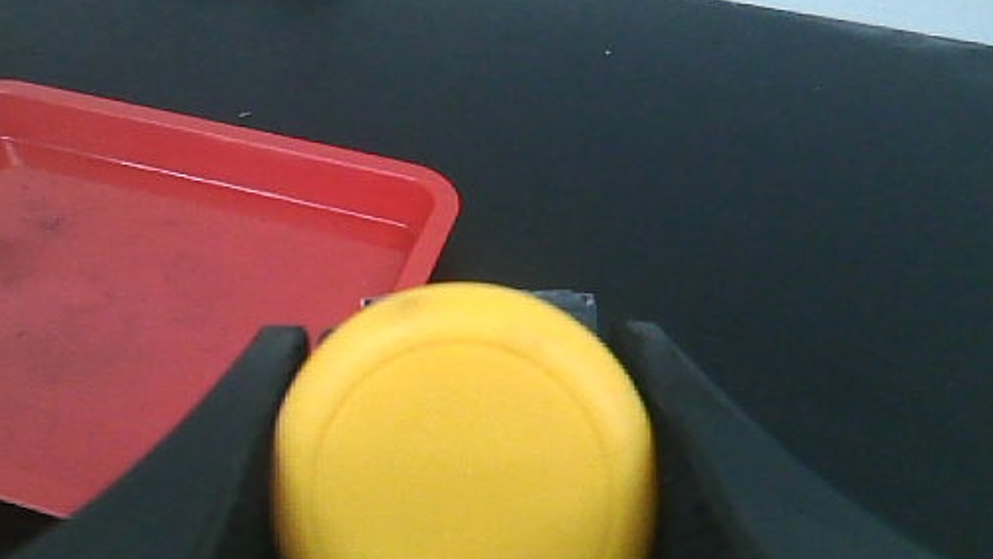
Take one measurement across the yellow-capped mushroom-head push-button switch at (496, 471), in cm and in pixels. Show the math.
Actual size ≈ 3.4 cm
Endpoints: (276, 471), (653, 471)
Size in the image = 653 - 276 = 377 px
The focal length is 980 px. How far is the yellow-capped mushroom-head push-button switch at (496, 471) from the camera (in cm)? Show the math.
Depth = focal length × actual size / size in the image = 980 × 3.4 / 377 = 8.8 cm
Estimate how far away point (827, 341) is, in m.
0.522
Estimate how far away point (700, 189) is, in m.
0.624
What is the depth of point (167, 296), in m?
0.517
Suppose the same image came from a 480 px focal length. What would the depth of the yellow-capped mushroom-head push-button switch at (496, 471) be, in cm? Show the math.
Depth = focal length × actual size / size in the image = 480 × 3.4 / 377 = 4.3 cm
